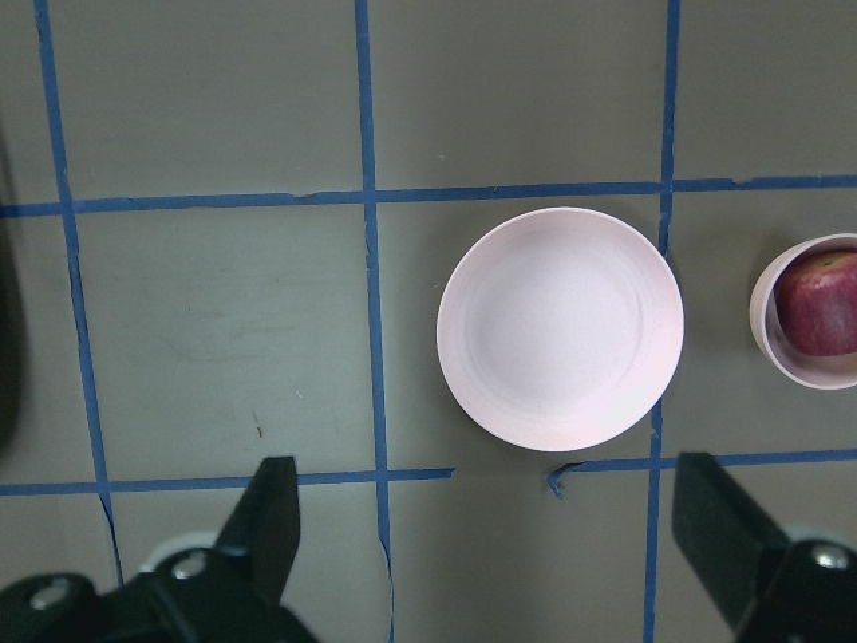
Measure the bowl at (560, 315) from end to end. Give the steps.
Physical span ≈ 19.7 cm
Edge pixels: (437, 329), (682, 329)
Span in pixels = 682 - 437 = 245 px
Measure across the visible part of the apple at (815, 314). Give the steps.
Physical span ≈ 7.9 cm
Edge pixels: (815, 255), (815, 355)
Span in pixels = 355 - 255 = 100 px
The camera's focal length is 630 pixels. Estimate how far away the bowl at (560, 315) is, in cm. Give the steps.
Depth = focal length * physical span / span in pixels = 630 * 19.7 / 245 = 50.7 cm
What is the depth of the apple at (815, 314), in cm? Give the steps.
Depth = focal length * physical span / span in pixels = 630 * 7.9 / 100 = 49.8 cm
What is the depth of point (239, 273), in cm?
50.7
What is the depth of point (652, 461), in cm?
55.0
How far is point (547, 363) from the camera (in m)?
0.52
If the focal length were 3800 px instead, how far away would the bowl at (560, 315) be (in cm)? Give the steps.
Depth = focal length * physical span / span in pixels = 3800 * 19.7 / 245 = 305.6 cm
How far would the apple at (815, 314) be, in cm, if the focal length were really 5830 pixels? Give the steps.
Depth = focal length * physical span / span in pixels = 5830 * 7.9 / 100 = 460.6 cm
